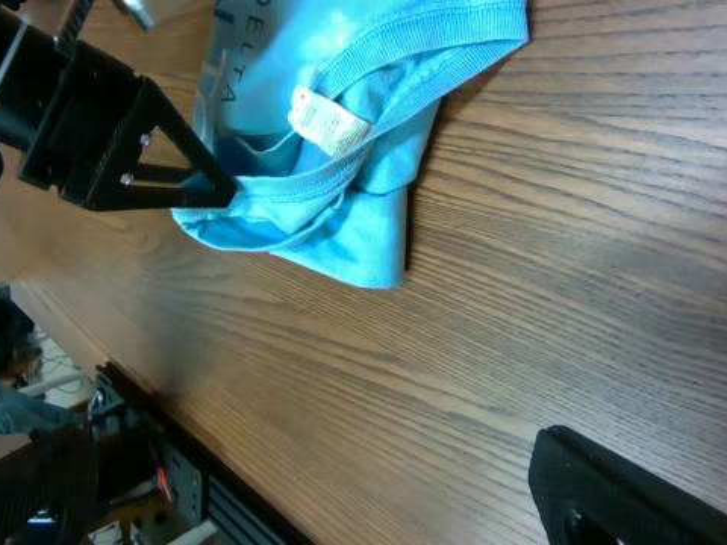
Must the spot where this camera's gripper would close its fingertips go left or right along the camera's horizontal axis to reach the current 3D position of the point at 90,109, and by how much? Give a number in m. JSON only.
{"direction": "left", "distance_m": 0.113}

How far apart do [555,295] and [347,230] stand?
120mm

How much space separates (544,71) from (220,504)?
45.9 centimetres

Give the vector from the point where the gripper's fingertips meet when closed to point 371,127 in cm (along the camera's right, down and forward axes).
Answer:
(1.4, -11.1, 16.8)

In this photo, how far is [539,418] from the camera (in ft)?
0.923

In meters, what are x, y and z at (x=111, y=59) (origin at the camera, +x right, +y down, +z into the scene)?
(-0.116, -0.098, 0.213)

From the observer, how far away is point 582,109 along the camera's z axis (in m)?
0.242

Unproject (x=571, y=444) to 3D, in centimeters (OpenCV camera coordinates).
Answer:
(3.5, 2.9, 8.6)

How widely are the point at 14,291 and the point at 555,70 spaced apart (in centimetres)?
95.6

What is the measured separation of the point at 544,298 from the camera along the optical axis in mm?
268

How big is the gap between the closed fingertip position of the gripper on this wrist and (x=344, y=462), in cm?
30.9

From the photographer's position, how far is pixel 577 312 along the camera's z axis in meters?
0.260

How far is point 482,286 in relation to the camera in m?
0.288

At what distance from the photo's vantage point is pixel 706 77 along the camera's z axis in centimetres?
21.4

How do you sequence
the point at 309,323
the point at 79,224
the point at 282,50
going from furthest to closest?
the point at 79,224 > the point at 309,323 > the point at 282,50

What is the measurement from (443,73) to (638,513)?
0.763ft

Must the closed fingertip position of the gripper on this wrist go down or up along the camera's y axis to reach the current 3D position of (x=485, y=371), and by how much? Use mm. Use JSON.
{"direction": "down", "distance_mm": 24}

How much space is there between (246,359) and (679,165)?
34.6cm

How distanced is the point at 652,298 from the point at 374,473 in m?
0.222

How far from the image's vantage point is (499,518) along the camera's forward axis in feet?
1.010

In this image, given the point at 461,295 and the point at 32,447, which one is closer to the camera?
the point at 32,447

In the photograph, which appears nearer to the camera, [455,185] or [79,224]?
[455,185]

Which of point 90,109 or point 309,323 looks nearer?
point 90,109

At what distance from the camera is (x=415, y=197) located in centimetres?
30.3

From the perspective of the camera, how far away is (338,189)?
27.6cm

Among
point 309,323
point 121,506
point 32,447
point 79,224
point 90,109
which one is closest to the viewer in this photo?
point 32,447

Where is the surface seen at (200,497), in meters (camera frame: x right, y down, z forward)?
(-0.165, 0.228, 0.481)
